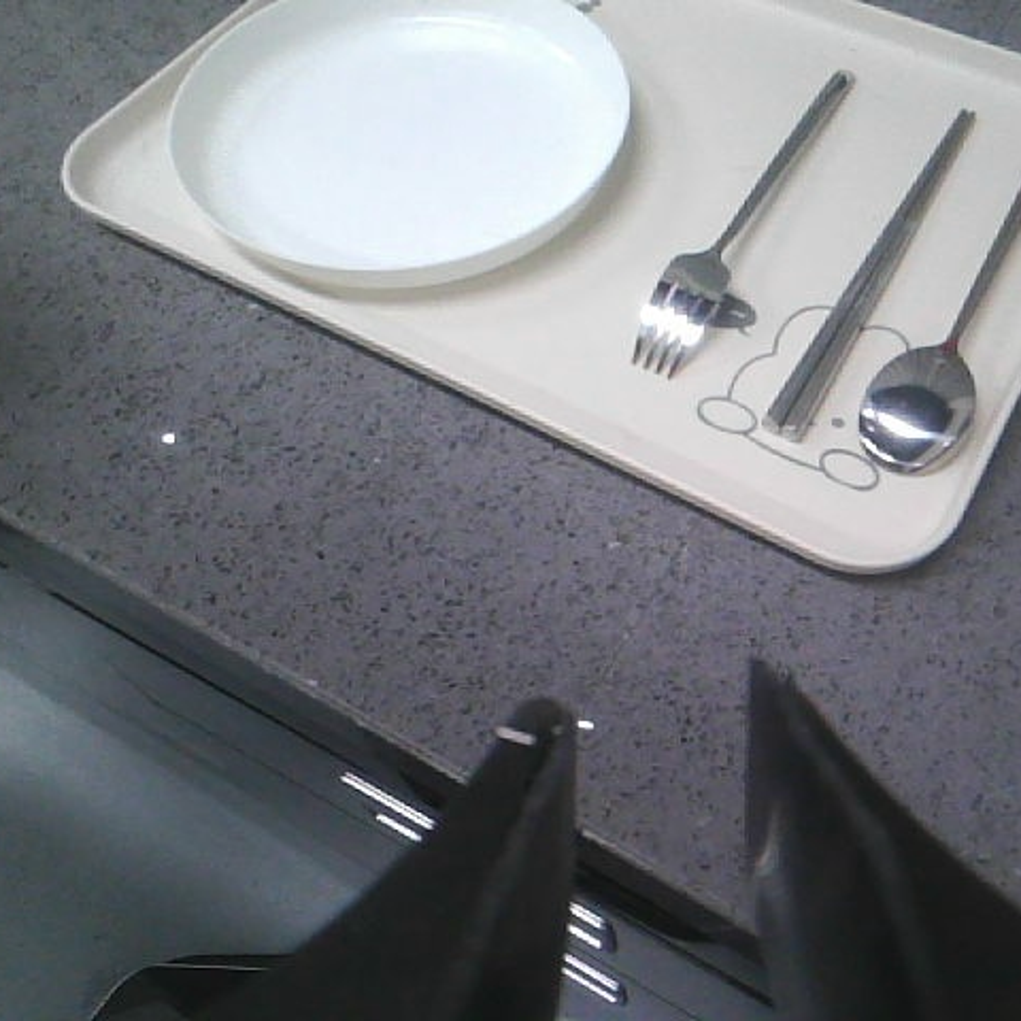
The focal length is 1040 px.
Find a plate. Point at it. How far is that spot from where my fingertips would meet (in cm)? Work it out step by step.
Where the fingertips would meet: at (673, 773), depth ~ 11.7 cm
Plate: at (371, 143), depth ~ 44.0 cm
Forward = object depth - fingertip depth = 44.0 - 11.7 = 32.3 cm
Right of the fingertips ~ -11.8 cm
Down from the fingertips ~ -17.5 cm
Straight-line distance = sqrt(forward**2 + right**2 + down**2) = sqrt(32.3**2 + (-11.8)**2 + (-17.5)**2) = 38.6 cm
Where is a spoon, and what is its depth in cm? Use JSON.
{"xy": [919, 398], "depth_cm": 36.3}
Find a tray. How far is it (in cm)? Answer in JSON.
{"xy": [532, 335], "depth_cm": 38.8}
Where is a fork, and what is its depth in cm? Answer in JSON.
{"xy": [688, 303], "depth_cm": 39.2}
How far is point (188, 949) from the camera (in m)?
1.01
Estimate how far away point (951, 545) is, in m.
0.34
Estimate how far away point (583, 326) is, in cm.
39.0
